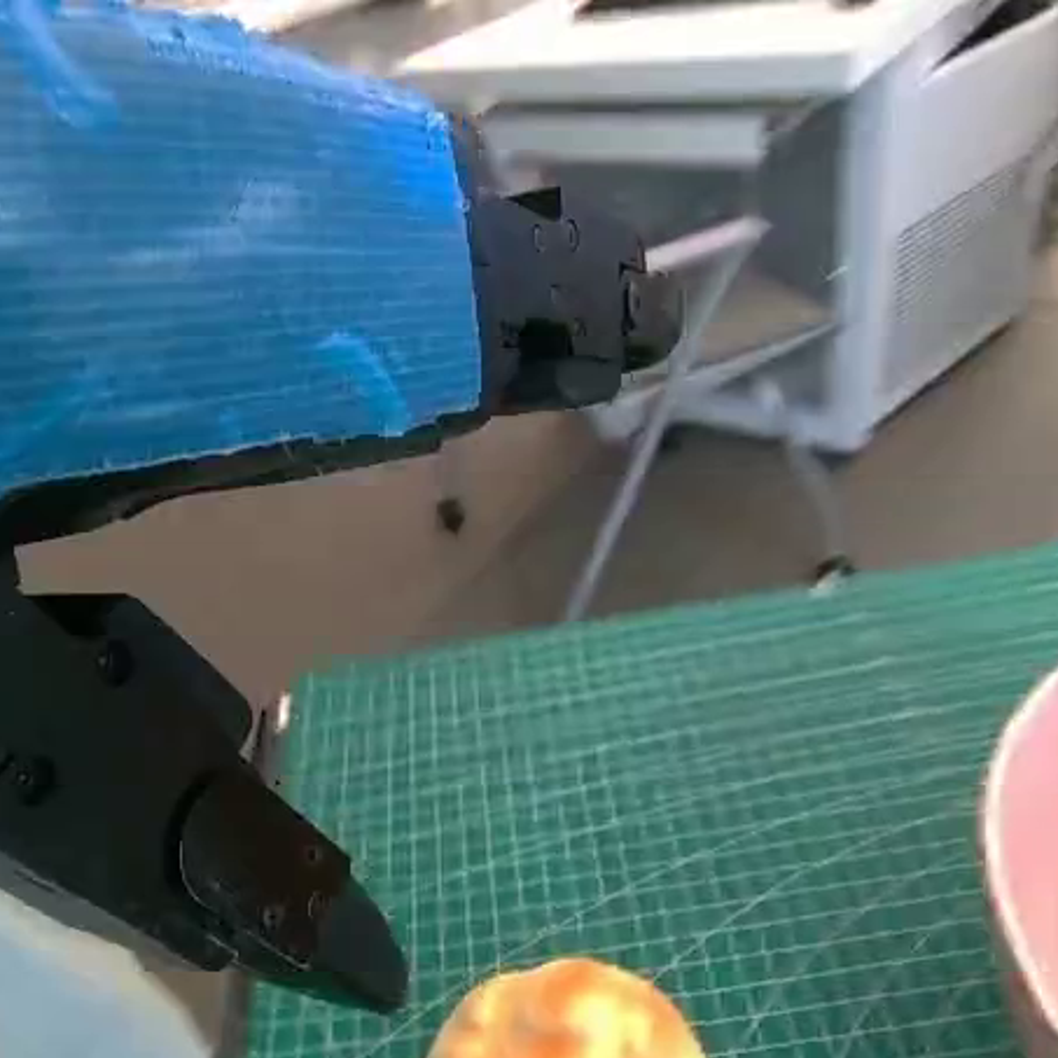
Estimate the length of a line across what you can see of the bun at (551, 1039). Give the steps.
Real size ≈ 7.3 cm
Edge pixels: (435, 1039), (697, 1039)
Apparent size = 697 - 435 = 262 px
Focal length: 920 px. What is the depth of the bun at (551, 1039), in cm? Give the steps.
Distance = focal length · real size / apparent size = 920 · 7.3 / 262 = 25.6 cm
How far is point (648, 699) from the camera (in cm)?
38.5
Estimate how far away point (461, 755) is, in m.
0.380
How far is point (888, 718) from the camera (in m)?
0.357
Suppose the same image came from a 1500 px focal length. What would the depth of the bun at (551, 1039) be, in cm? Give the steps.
Distance = focal length · real size / apparent size = 1500 · 7.3 / 262 = 41.8 cm
